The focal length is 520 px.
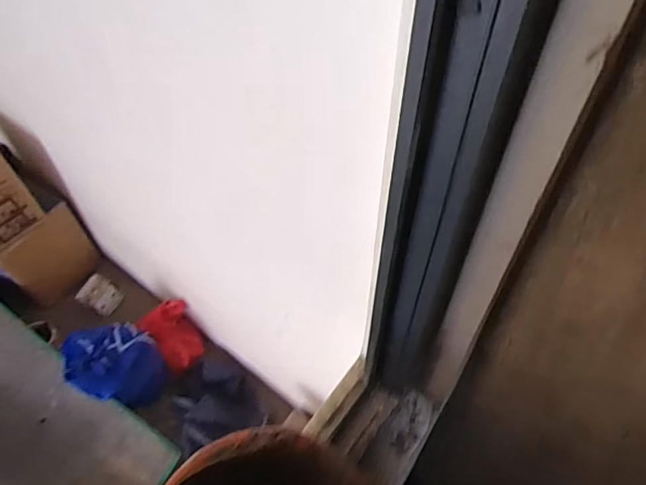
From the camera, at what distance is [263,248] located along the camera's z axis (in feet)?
6.03

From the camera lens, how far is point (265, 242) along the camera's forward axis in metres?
1.80

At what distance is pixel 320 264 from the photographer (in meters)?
1.74

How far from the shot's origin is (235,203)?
184.1cm

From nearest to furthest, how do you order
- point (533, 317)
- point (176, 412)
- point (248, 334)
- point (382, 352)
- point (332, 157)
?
point (533, 317)
point (382, 352)
point (176, 412)
point (248, 334)
point (332, 157)

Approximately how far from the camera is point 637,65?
0.35m

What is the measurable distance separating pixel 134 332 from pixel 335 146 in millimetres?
896

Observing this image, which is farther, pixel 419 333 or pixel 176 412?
pixel 176 412

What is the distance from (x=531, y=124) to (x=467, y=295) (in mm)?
238

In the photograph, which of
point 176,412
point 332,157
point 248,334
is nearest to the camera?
point 176,412

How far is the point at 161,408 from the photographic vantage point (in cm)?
143.9

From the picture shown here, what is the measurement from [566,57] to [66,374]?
1.33 m

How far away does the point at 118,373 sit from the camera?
4.573ft

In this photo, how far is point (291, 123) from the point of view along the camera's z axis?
188.7cm

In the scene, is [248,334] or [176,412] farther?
[248,334]

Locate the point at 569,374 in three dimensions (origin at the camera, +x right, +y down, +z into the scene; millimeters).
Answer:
(291, 156, 619)

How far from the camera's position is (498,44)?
0.32 m

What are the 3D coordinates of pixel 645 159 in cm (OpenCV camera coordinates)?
(24.4, -6.3, 39.7)

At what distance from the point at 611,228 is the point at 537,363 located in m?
0.24

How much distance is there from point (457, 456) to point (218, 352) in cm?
81.9

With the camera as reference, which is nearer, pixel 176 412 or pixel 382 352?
pixel 382 352

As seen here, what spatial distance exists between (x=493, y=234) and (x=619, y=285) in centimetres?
12.6

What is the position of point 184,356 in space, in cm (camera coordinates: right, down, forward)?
(-39.9, 32.9, 151.8)
